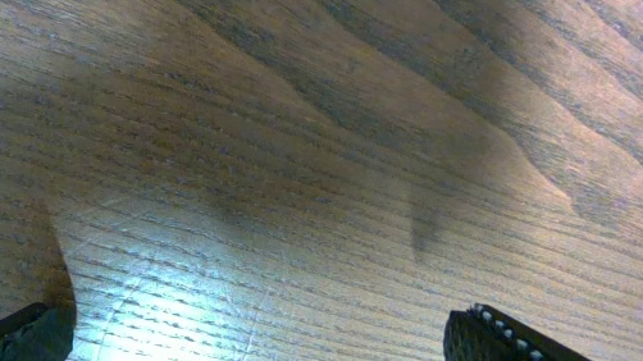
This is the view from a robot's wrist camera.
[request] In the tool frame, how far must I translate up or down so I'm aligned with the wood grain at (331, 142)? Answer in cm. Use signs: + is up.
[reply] 3.6
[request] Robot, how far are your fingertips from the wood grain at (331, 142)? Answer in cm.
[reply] 4.7
